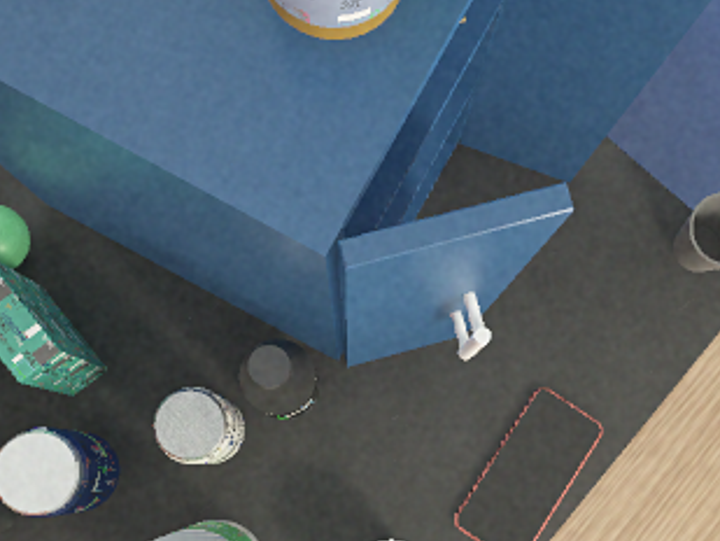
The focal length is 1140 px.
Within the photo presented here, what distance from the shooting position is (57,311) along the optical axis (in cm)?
103.5

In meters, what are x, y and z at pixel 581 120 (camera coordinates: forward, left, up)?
(0.915, -0.180, 0.121)

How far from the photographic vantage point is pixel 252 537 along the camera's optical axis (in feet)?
3.33

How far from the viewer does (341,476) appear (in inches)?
40.93

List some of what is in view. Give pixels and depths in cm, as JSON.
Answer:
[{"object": "jar", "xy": [199, 427], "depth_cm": 90.7}]

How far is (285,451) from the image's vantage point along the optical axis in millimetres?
1043

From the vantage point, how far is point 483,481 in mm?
1031

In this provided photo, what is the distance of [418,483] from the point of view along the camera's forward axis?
40.90 inches

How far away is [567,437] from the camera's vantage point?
3.408ft

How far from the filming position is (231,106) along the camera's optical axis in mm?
544
